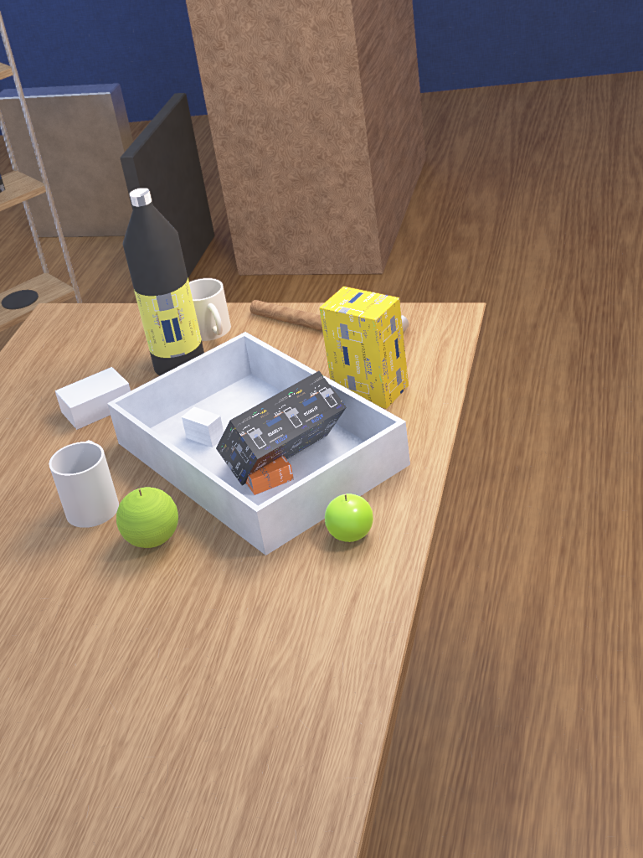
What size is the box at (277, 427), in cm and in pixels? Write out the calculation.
Real size ~ 18.4 cm
Edge pixels: (224, 459), (336, 393)
Apparent size = sqrt((336 - 224)**2 + (459 - 393)**2) = 130 px
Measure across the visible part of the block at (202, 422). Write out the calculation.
Real size ~ 4.7 cm
Edge pixels: (196, 440), (207, 411)
Apparent size = sqrt((207 - 196)**2 + (440 - 411)**2) = 31 px
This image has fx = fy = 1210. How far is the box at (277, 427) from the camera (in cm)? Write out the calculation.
Depth = focal length * real size / apparent size = 1210 * 18.4 / 130 = 171.3 cm
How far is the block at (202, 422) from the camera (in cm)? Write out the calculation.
Depth = focal length * real size / apparent size = 1210 * 4.7 / 31 = 183.5 cm
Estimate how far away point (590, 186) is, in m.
4.141
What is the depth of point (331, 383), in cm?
177.3
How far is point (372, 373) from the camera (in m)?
1.805
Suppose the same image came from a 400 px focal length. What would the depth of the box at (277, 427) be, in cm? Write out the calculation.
Depth = focal length * real size / apparent size = 400 * 18.4 / 130 = 56.6 cm
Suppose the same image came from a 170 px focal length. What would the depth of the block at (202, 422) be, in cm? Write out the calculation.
Depth = focal length * real size / apparent size = 170 * 4.7 / 31 = 25.8 cm
